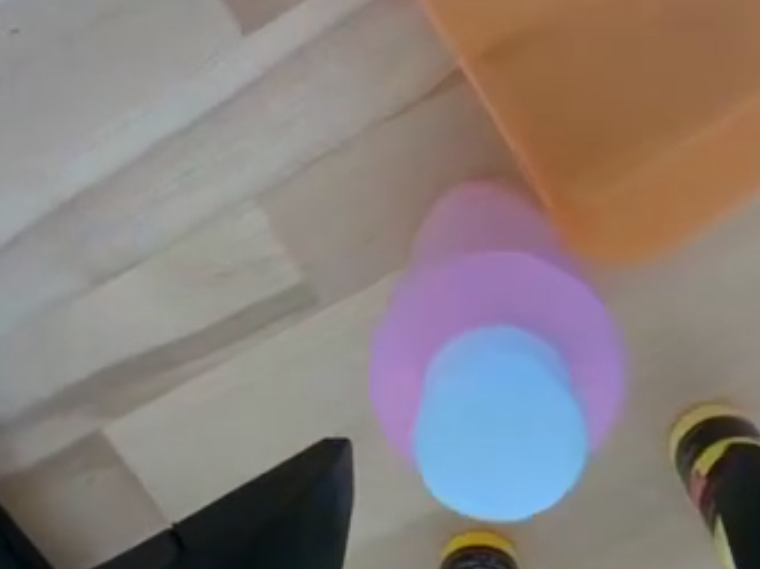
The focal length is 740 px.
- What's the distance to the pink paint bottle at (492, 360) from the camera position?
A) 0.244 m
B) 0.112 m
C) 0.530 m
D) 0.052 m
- B) 0.112 m
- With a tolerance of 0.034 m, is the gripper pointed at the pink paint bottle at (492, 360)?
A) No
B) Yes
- B) Yes
